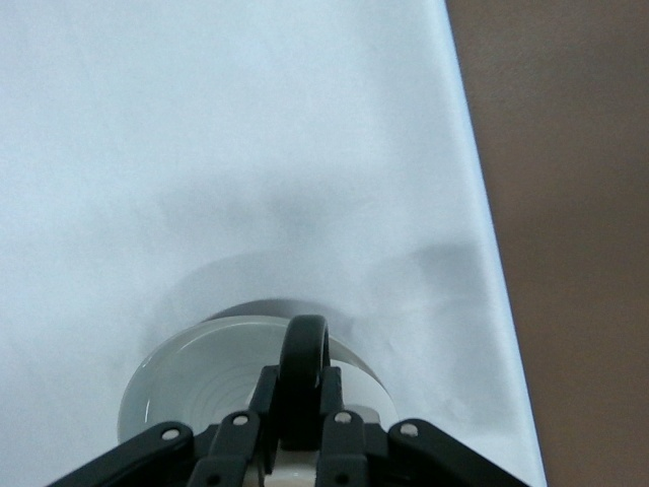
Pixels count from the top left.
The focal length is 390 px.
depth reading for pixel (x=616, y=294) (millimeters): 235
camera range to pixel (x=353, y=394) (millimeters): 201
camera range to pixel (x=185, y=229) (millimeters): 240
camera depth of pixel (x=92, y=146) (millimeters): 232
camera depth of pixel (x=116, y=64) (millimeters): 221
point-to-point distance pixel (x=616, y=294)–pixel (x=232, y=236) (millimeters): 235
